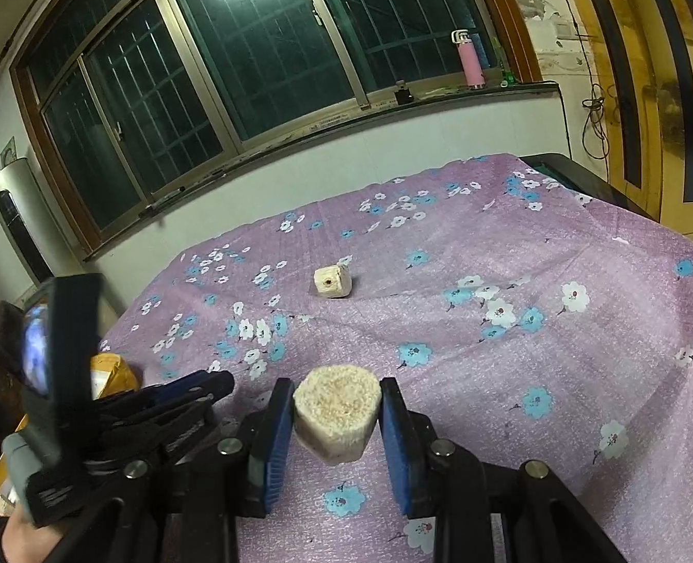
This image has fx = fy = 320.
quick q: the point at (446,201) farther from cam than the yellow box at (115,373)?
Yes.
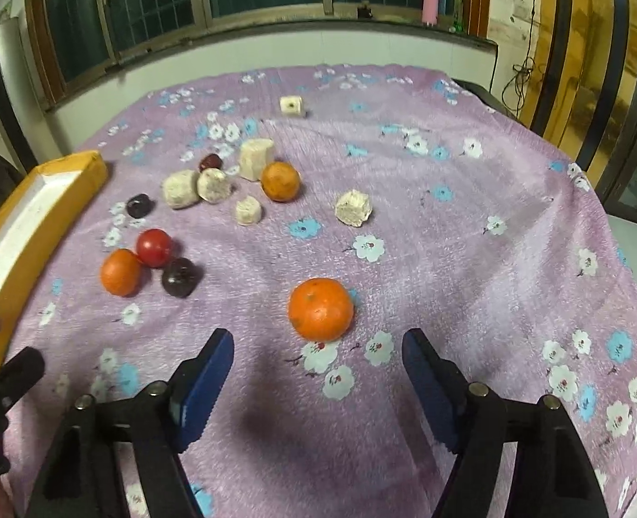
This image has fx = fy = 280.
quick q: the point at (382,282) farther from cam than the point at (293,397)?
Yes.
